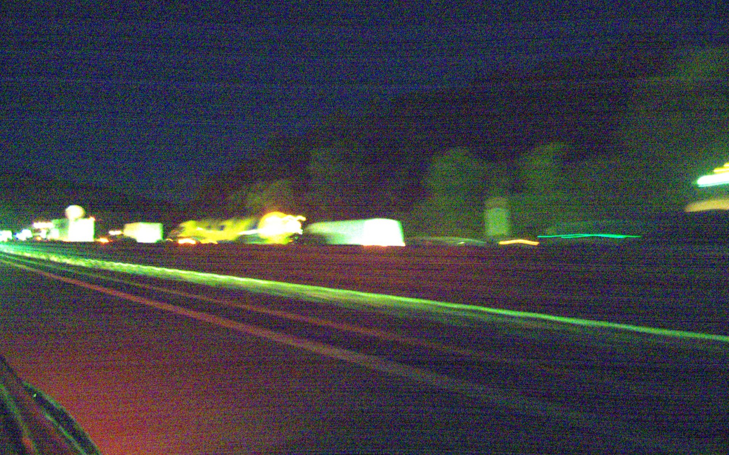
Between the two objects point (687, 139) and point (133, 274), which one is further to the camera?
point (687, 139)

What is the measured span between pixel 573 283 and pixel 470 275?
3.91 feet

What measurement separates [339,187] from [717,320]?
68670mm

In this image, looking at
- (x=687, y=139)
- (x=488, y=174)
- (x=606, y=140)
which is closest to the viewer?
(x=687, y=139)

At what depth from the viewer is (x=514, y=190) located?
3216 cm

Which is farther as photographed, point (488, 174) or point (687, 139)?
point (488, 174)

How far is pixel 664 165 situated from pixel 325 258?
80.6ft

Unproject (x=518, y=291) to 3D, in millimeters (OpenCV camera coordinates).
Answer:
(1944, 771, 4599)

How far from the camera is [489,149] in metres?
64.8

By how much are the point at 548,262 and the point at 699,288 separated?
51.5 inches

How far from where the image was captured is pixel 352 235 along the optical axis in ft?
72.2

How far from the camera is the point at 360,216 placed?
73377mm

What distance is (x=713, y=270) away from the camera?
3.49 meters

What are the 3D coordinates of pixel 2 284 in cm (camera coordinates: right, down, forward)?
(-1207, 190, 1281)

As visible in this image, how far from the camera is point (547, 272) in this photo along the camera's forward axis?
4431 millimetres

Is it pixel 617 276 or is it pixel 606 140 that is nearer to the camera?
pixel 617 276

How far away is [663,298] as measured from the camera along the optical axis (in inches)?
147

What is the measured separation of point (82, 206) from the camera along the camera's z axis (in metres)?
23.3

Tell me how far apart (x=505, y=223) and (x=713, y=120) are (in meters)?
13.7

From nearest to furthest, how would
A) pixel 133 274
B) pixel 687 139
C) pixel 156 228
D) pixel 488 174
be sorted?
pixel 133 274 < pixel 687 139 < pixel 488 174 < pixel 156 228

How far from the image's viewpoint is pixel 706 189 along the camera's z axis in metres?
22.1

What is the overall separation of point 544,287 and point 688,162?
24.0 meters

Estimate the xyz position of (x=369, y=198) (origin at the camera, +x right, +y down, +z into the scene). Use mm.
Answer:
(1939, -5012, 71254)
